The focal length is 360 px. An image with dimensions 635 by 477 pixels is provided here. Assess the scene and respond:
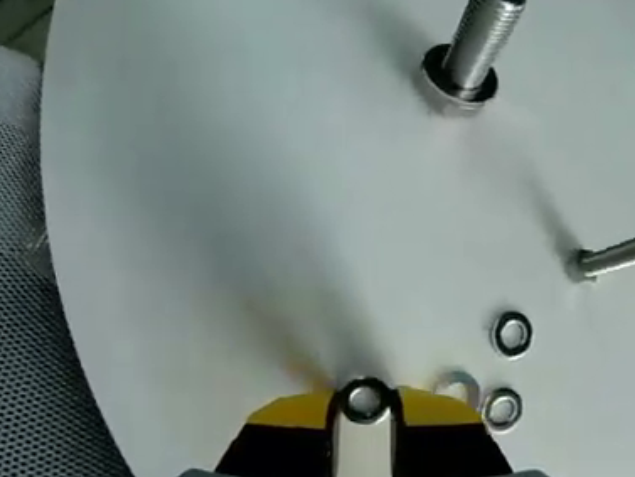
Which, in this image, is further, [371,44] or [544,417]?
[371,44]

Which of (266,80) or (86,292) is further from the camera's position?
(266,80)

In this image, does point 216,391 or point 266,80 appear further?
point 266,80

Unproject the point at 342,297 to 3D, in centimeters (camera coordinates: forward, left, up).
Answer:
(12.8, -0.9, -2.1)

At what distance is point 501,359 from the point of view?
12.0 centimetres

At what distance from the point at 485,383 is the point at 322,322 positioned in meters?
0.068

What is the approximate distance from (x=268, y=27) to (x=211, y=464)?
0.202 meters

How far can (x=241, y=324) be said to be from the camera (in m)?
0.127

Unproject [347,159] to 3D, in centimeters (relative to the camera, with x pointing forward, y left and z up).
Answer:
(14.1, -1.2, 3.2)

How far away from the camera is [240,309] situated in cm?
12.9

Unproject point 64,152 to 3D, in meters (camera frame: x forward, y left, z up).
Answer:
(0.150, 0.135, 0.044)

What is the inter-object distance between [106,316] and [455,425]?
0.444ft

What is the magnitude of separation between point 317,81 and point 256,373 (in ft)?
0.411

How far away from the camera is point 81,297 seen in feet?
0.432

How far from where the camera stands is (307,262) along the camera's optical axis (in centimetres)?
13.2

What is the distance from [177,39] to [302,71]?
0.078m

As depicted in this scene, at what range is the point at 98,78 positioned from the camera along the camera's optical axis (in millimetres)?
161

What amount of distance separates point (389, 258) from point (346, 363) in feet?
0.137

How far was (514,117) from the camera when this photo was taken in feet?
0.475

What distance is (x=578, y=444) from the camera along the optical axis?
0.108 meters

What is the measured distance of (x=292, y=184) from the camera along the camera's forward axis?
13.9 centimetres
